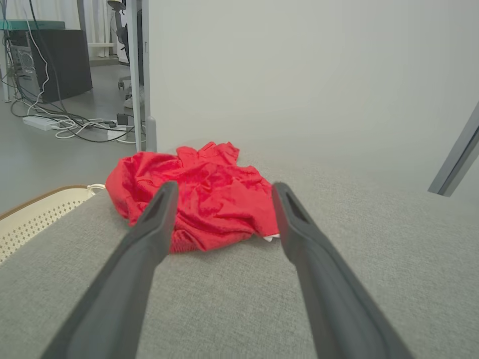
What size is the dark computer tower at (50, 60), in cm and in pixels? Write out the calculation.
True span ≈ 46.1 cm
Endpoints: (48, 29), (54, 101)
Apparent span = √((54 - 48)² + (101 - 29)²) = 72 px
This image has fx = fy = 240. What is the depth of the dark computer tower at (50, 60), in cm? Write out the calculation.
Depth = focal length · true span / apparent span = 240 · 46.1 / 72 = 153.7 cm
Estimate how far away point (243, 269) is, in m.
0.242
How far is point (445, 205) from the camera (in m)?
0.392
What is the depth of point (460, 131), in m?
0.599
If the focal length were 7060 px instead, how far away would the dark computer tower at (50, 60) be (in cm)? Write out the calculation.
Depth = focal length · true span / apparent span = 7060 · 46.1 / 72 = 4520.4 cm
